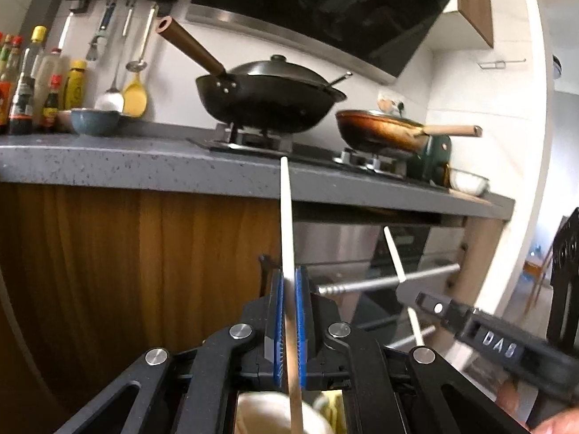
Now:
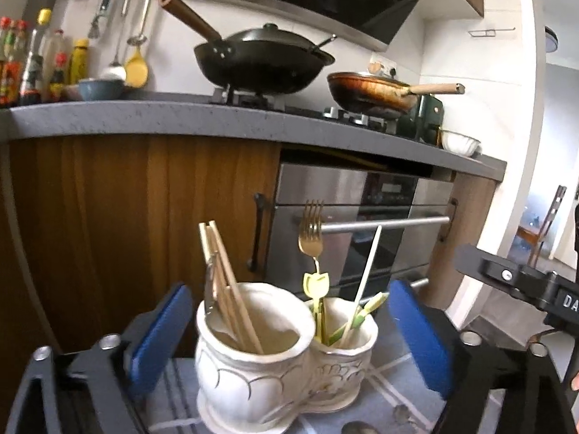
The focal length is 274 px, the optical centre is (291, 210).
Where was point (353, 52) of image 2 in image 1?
[361, 86]
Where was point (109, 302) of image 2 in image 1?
[100, 357]
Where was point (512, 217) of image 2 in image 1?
[520, 255]
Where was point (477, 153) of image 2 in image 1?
[485, 191]
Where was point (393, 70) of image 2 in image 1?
[401, 104]
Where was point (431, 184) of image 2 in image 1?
[442, 232]
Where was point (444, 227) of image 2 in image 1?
[454, 274]
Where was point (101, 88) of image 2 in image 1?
[95, 119]
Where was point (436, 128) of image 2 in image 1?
[444, 165]
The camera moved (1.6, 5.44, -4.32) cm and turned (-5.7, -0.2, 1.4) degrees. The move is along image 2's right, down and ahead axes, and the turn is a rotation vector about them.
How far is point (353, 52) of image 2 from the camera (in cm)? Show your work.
Match in image 1: (361, 86)
Lens distortion: too large to triangulate
Depth by eye ≈ 103.7 cm
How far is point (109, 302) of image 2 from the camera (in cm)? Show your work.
Match in image 1: (100, 357)
Lens distortion: too large to triangulate
Depth by eye ≈ 39.4 cm
